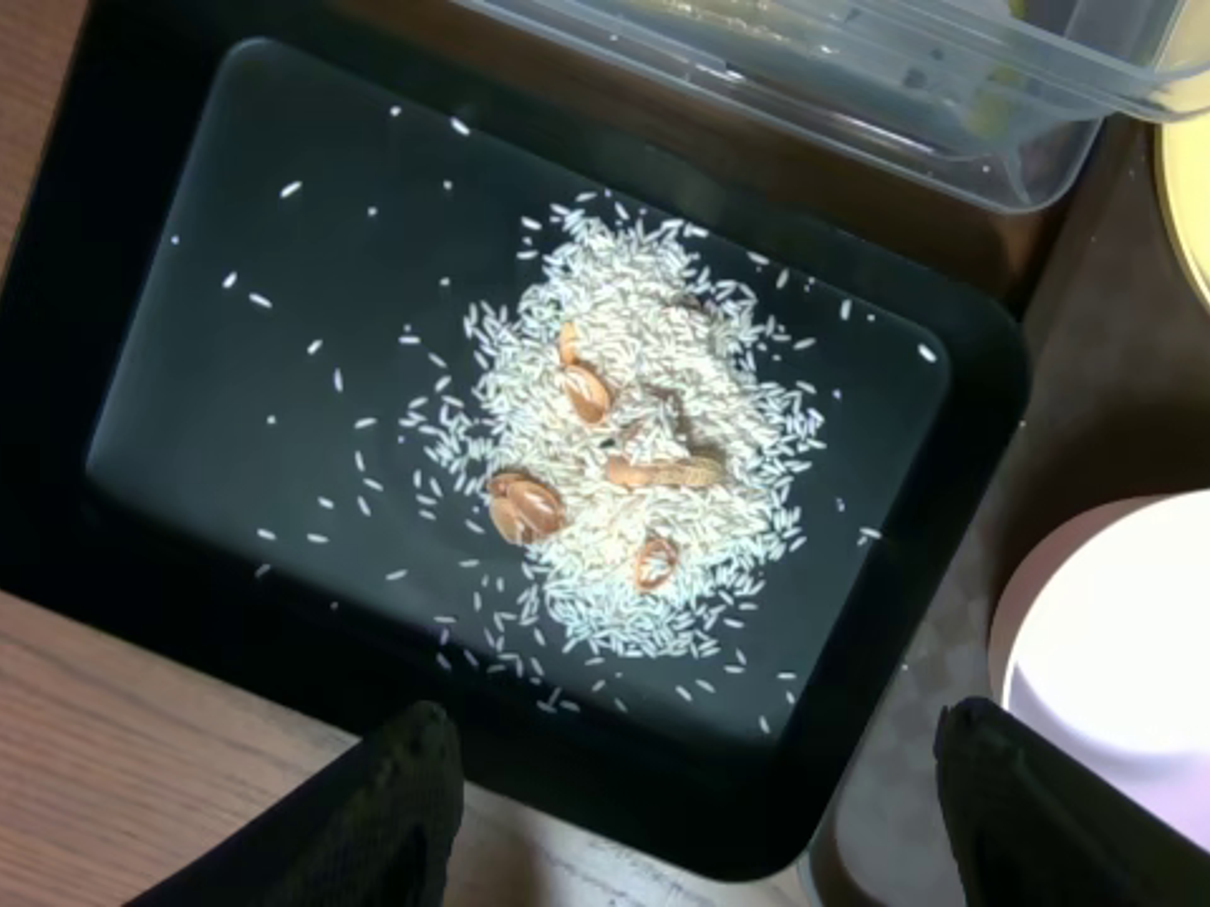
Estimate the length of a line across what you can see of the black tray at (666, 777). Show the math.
Physical size ≈ 27.2 cm
Edges: (22, 240), (921, 610)
Size in the image = sqrt((921 - 22)^2 + (610 - 240)^2) = 972 px
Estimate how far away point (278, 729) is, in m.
0.284
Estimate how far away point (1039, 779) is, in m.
0.072
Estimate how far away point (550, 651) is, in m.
0.275
